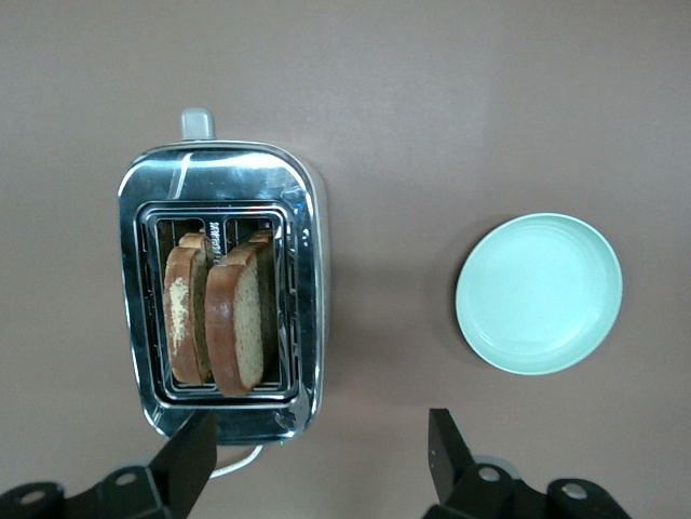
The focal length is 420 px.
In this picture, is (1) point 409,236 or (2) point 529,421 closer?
(1) point 409,236

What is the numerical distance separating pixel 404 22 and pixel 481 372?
424 mm

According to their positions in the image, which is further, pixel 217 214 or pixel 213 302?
pixel 217 214

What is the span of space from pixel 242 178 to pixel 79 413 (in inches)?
17.45

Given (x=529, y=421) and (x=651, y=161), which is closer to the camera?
(x=651, y=161)

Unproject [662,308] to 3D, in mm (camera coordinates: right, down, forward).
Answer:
(394, 56, 521)

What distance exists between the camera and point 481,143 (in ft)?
1.570

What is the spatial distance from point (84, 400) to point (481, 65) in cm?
63.3

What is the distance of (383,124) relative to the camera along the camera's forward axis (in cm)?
47.3

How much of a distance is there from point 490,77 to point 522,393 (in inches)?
15.35

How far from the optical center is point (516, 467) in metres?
0.563

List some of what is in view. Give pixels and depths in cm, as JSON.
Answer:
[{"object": "bread slice", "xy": [240, 320], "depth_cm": 28.9}]

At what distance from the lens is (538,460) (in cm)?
56.2

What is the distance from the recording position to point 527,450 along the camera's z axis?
0.559 meters

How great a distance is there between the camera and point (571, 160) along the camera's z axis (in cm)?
48.3

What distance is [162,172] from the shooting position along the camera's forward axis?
0.303m

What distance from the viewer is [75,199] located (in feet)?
1.589

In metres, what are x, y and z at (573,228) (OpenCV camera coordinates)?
(0.262, -0.041, 0.484)
